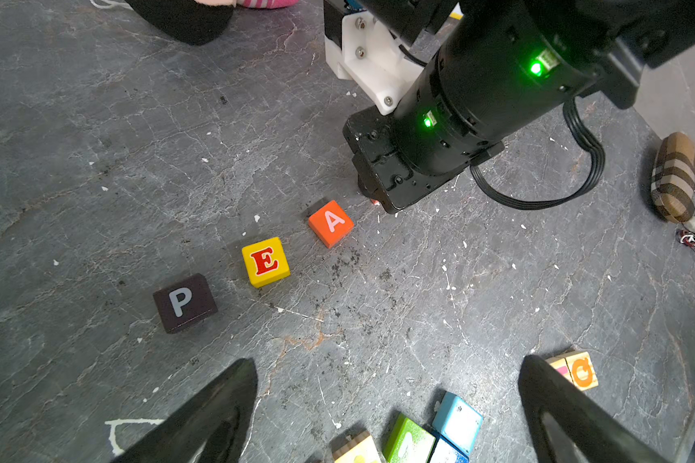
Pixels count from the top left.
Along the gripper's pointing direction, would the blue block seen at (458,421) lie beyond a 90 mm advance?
No.

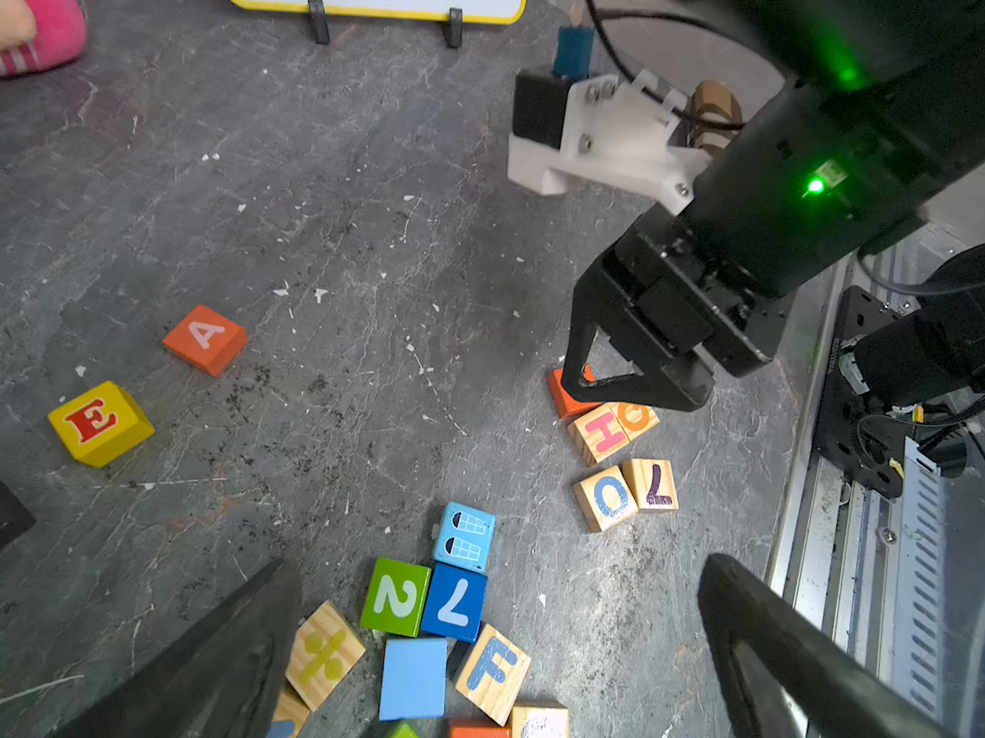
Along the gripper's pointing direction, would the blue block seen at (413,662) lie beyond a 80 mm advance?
No.

